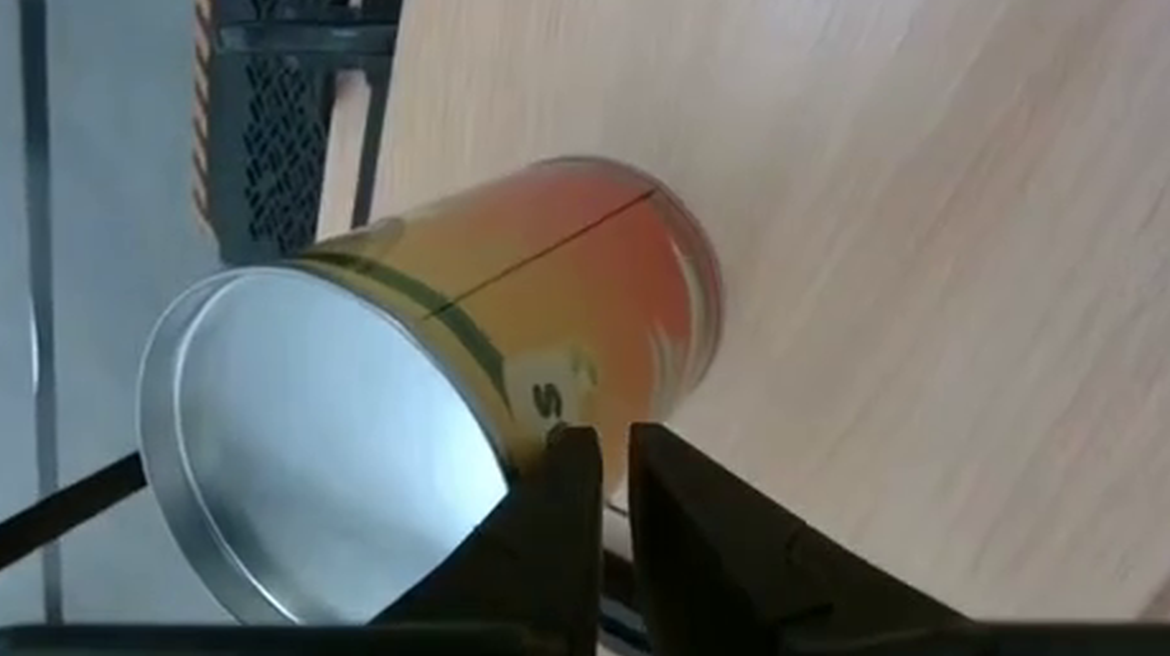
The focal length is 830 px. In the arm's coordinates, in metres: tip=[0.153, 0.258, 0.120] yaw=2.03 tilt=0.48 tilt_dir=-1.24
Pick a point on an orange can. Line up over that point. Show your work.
Orange can: at (474, 397)
Where the gripper would land: (755, 306)
Offset right in the picture ≈ -0.013 m
Offset up in the picture ≈ 0.011 m, ignoring height (the point only appears below the landing spot because of the viewpoint)
Picture right, in the arm's axes = (cos(yaw), sin(yaw)) = (cos(2.03), sin(2.03)) = (-0.443, 0.896)
Picture up, in the arm's axes = (-sin(yaw), cos(yaw)) = (-0.896, -0.443)
Move = offset right × picture right + offset up × picture up = -0.013 × (-0.443, 0.896) + 0.011 × (-0.896, -0.443) = (-0.004, -0.017) m
Target = tip + move = (0.153, 0.258) + (-0.004, -0.017) = (0.149, 0.241) m
Length of the move = √((-0.004)² + (-0.017)²) = 0.017 m
Lined up already (within 0.02 m)? 0.017 < 0.02, so yes
